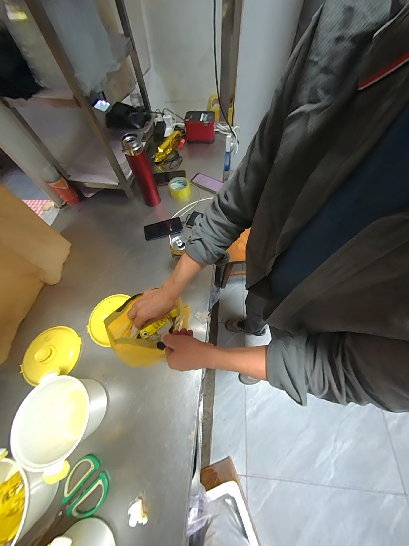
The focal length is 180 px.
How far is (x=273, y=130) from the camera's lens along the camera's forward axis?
0.777 feet

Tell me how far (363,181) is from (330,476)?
1524mm

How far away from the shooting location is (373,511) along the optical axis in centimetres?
93.6

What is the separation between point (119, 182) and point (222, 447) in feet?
4.97

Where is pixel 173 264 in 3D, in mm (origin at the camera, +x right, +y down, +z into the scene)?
(-119, -33, 696)

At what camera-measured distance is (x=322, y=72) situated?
6.84 inches

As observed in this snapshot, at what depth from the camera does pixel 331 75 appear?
170mm

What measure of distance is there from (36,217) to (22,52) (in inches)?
18.47

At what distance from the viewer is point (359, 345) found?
0.787 ft

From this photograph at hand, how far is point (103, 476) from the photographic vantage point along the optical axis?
45.9 centimetres

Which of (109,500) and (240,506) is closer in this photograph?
(109,500)

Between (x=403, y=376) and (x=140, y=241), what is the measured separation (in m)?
0.80

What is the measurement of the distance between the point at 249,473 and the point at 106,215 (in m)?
1.55

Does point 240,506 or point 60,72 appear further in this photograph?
point 240,506

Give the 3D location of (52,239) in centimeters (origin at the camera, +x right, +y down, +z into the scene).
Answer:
(-59.3, -12.9, 71.5)

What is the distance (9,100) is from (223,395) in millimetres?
1620

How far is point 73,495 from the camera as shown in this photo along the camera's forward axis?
0.44 metres

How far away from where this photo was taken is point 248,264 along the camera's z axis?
1.383ft

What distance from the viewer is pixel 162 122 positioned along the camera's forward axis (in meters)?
1.04

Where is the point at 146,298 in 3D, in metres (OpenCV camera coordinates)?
(-0.144, 0.064, 0.451)

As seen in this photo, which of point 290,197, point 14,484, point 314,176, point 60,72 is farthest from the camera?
point 60,72

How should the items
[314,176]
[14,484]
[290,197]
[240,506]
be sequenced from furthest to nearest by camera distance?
[240,506], [14,484], [290,197], [314,176]
